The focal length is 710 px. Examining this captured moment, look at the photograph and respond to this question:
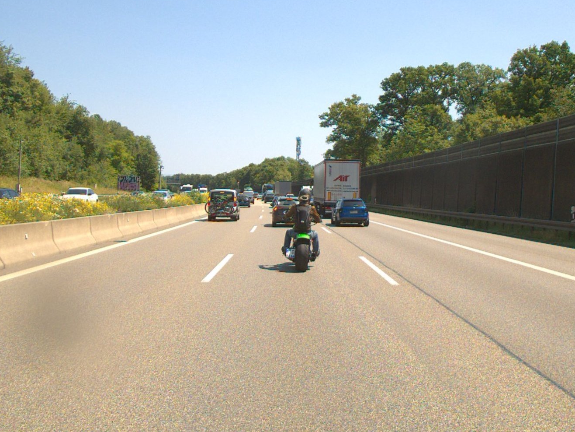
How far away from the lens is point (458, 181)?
46.9 m

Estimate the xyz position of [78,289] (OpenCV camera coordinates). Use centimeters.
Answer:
(-339, 114, 1161)

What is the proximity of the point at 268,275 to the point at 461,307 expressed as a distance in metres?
4.89

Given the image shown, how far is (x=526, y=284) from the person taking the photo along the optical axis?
12.7 m

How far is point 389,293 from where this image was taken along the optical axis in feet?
37.5

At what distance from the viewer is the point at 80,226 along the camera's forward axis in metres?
20.4

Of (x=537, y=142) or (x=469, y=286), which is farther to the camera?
(x=537, y=142)

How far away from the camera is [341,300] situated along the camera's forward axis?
10.6m

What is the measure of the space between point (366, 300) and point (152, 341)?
399 cm

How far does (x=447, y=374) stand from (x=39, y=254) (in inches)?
496

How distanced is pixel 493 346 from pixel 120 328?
4.18m

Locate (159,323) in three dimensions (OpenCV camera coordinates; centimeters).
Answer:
(-153, 123, 857)

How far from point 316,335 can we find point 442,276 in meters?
6.64

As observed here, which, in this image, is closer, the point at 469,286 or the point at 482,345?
the point at 482,345

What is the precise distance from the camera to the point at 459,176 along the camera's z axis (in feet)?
154

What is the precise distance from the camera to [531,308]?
32.6 ft

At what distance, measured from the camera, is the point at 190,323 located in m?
8.61

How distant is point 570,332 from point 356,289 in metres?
4.16

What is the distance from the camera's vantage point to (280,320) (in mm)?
8780

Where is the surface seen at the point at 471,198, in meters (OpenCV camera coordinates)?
(11.47, -1.07, 43.64)

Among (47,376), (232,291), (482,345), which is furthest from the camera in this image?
(232,291)

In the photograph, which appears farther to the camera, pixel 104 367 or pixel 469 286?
pixel 469 286

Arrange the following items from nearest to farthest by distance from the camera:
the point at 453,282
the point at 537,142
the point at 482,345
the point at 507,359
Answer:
1. the point at 507,359
2. the point at 482,345
3. the point at 453,282
4. the point at 537,142
